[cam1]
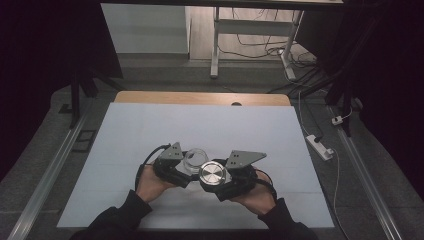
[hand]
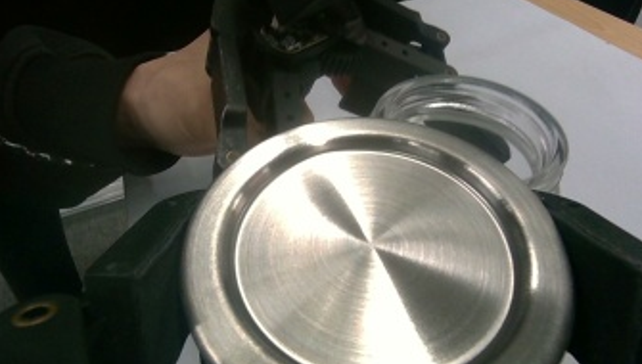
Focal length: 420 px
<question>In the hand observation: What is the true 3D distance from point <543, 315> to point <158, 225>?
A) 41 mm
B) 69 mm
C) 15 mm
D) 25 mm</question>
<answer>B) 69 mm</answer>
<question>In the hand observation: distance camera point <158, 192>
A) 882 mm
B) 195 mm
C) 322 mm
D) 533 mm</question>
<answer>C) 322 mm</answer>
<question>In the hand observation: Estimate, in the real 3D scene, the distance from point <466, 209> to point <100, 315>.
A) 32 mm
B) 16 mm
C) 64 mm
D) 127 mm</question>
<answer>C) 64 mm</answer>
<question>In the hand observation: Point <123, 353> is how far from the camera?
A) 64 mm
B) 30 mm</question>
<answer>A) 64 mm</answer>
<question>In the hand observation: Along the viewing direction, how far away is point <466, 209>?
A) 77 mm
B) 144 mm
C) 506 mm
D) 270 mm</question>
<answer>A) 77 mm</answer>
